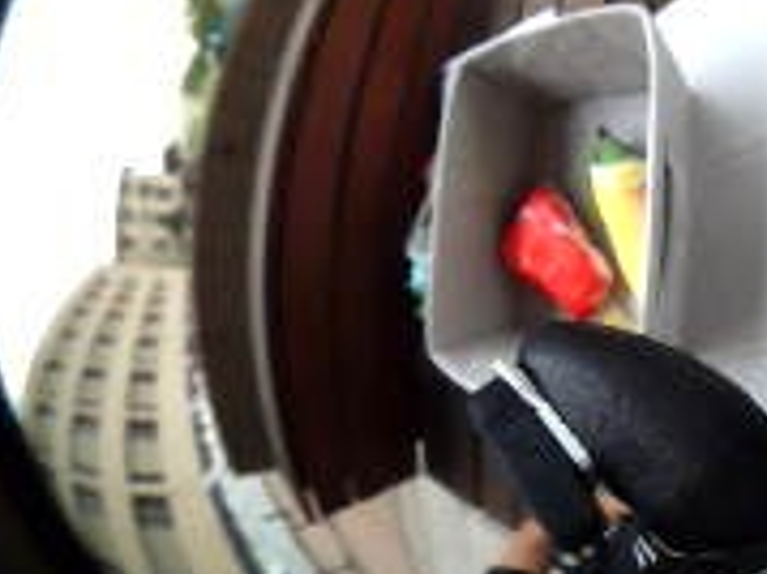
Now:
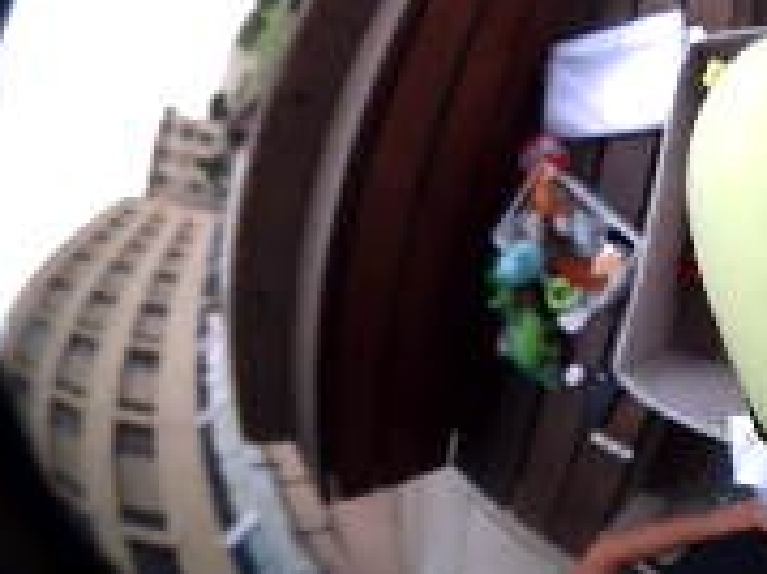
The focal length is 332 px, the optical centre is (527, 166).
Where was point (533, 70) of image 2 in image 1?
[430, 90]
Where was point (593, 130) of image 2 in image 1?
hidden
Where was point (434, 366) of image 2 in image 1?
[384, 379]
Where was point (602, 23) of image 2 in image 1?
[490, 32]
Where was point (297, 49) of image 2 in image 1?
[219, 102]
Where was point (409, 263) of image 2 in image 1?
[338, 286]
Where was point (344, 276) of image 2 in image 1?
[282, 305]
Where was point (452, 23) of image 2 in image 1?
[345, 61]
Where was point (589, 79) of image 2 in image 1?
hidden
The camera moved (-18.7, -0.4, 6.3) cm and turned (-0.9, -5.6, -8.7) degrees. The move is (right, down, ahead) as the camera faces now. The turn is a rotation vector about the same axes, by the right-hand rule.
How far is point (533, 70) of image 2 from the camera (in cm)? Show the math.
Match in image 1: (430, 90)
Lens distortion: small
Without the rotation = (430, 90) rotated by (0.9, 5.6, 8.7) degrees = (477, 75)
Disparity in x = 477 - 533 = -56 px
Pixels from centre = 477 - 527 = -50 px
Depth = (focal length · move right - pixels from centre · move ahead) / disparity = (332 · (-18.7) - (-50) · 6.3) / (-56) = (-6208.4 - (-315)) / (-56) = -5893.4 / (-56) = 105.2 cm
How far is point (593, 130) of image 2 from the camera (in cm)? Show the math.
Match in image 1: hidden, so can't triangulate
Depth ≈ 89.8 cm
